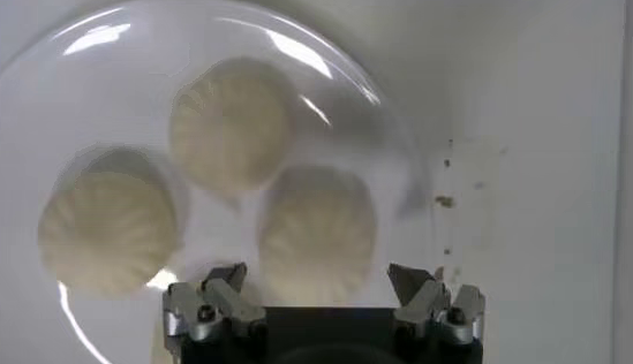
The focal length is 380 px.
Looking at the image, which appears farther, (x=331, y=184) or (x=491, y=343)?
(x=491, y=343)

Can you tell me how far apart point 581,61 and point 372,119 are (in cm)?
18.6

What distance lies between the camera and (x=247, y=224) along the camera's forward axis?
26.6cm

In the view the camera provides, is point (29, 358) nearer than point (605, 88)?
Yes

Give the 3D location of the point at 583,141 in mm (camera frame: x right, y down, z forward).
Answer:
(214, -33, 310)

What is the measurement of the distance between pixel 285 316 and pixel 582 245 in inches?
10.74

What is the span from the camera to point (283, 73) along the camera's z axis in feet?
0.84

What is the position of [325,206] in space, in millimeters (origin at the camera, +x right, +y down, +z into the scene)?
(6, 18, 271)

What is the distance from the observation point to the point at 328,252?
0.27 meters

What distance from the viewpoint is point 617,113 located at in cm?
31.4

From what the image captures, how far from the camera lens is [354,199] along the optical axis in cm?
27.4

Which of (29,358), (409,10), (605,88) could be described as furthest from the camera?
(605,88)

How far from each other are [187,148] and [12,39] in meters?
0.14

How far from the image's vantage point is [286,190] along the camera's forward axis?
269 mm

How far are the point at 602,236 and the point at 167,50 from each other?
361 millimetres

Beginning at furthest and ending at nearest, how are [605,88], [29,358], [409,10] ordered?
[605,88], [409,10], [29,358]

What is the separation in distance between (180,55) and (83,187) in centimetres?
10.3

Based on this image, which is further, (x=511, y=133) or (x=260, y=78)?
(x=511, y=133)

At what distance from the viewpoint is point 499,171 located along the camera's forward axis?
30.0 cm

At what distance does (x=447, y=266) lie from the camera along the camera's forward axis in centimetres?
29.3

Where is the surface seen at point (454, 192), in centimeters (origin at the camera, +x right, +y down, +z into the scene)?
(10.6, 0.8, 29.4)

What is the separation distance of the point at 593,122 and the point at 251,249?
0.29 metres

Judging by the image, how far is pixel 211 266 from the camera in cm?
26.2
